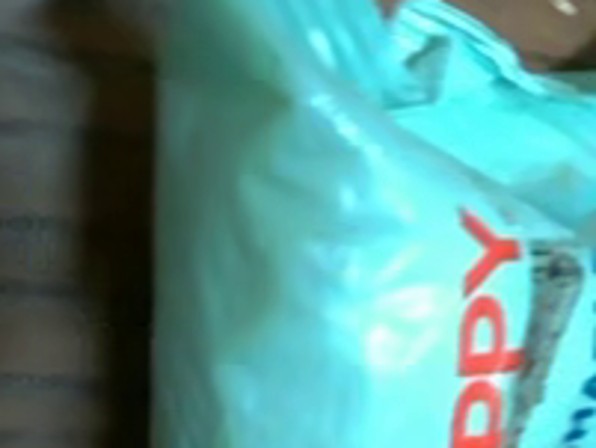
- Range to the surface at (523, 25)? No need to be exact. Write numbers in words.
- eleven centimetres
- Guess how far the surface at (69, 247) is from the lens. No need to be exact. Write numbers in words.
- ten centimetres
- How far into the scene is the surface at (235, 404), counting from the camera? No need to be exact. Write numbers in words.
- seven centimetres
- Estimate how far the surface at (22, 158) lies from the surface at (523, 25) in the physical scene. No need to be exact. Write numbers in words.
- six centimetres
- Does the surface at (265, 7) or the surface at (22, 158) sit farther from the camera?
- the surface at (22, 158)
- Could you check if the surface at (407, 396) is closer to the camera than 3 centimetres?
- no
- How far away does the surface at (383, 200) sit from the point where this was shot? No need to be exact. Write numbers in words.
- seven centimetres
